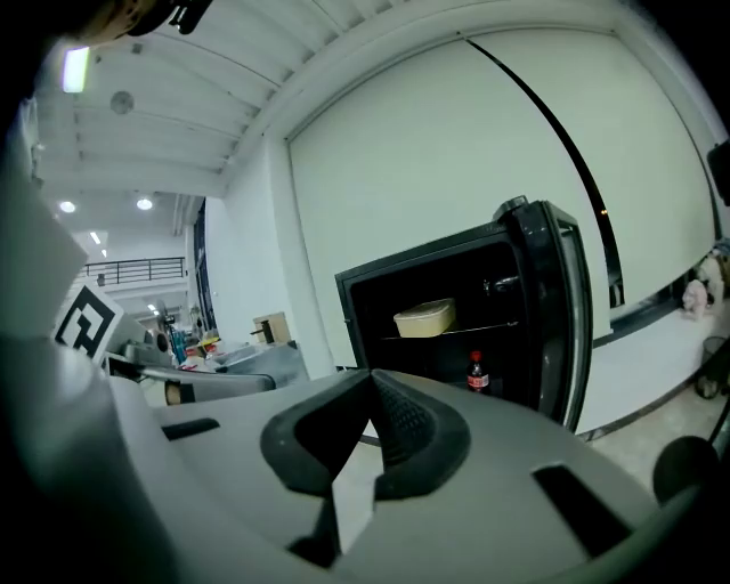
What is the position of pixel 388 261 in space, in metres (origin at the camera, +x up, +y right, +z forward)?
(0.053, 0.039, 0.327)

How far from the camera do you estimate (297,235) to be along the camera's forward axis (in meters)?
1.278

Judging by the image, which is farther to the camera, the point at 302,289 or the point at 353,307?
the point at 302,289

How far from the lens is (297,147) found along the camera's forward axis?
1280 millimetres

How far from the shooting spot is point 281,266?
44.84 inches

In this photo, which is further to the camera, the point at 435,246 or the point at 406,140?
the point at 406,140

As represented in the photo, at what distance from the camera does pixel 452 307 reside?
0.383 m

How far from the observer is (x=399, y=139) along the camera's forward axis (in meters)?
0.821

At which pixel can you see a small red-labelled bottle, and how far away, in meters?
[478,372], 0.390 meters

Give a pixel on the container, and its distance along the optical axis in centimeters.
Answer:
[424,319], 33.2 centimeters

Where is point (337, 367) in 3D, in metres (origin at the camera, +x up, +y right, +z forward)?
(-0.626, -0.248, 1.285)

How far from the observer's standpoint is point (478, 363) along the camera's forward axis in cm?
39.7

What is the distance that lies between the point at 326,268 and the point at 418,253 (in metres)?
0.984

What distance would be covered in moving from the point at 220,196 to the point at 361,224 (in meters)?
2.326

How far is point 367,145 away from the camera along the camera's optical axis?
92.8cm

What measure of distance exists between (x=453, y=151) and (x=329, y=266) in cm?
102.6

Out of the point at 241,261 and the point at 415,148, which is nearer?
the point at 415,148

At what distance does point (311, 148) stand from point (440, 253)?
61.71 inches

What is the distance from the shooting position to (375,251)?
982 millimetres
